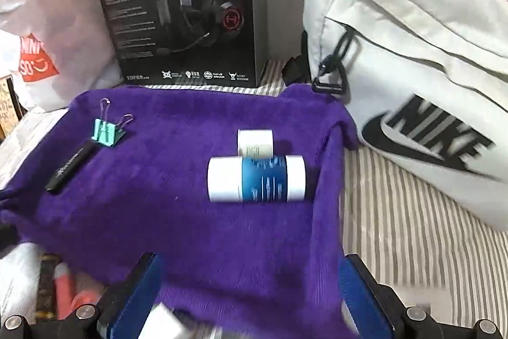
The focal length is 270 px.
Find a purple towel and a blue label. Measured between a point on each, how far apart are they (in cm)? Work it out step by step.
Purple towel: at (251, 268), depth ≈ 19.5 cm
Blue label: at (263, 176), depth ≈ 20.7 cm
Difference across the image ≈ 6.8 cm
Depth difference = 20.7 - 19.5 = 1.2 cm
Total distance = √(difference across the image² + depth difference²) = √(6.8² + 1.2²) = 6.9 cm
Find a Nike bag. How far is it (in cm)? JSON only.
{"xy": [444, 77], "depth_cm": 16.8}
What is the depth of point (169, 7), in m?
0.274
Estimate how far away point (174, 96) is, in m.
0.292
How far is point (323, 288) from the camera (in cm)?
15.1
